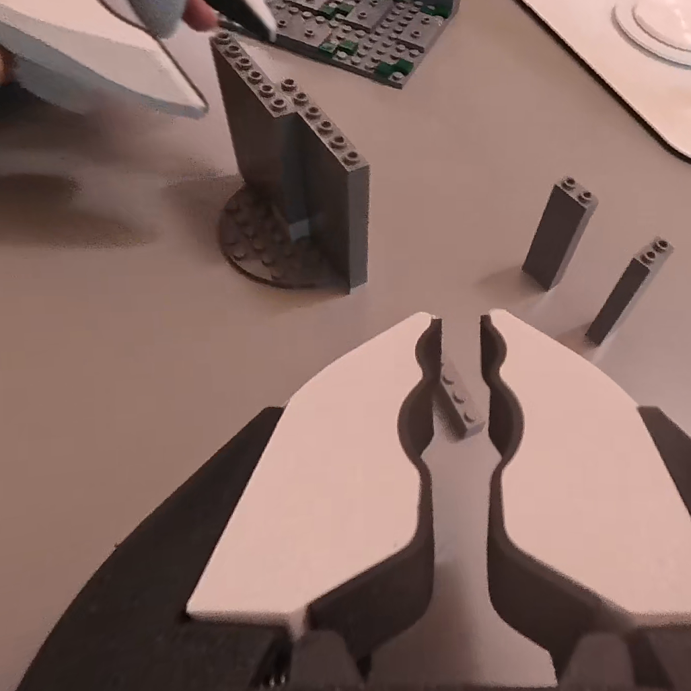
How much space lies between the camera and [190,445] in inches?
7.54

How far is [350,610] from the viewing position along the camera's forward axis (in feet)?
0.221

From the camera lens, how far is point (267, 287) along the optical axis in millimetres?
225

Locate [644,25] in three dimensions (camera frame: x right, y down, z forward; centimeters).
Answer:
(18.9, -20.3, 31.2)

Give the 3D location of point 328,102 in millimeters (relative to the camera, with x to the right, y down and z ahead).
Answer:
(-6, -124, 285)

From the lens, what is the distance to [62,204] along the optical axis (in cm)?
24.8

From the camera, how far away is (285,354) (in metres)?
0.208

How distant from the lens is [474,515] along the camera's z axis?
17.3 centimetres

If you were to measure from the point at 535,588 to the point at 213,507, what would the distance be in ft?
0.150

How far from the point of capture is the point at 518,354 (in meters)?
0.104

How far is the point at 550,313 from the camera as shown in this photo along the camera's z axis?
0.703ft

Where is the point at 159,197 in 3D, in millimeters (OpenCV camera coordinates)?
(-74, -62, 250)

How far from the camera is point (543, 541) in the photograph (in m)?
0.067

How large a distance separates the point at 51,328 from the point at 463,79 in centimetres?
23.4
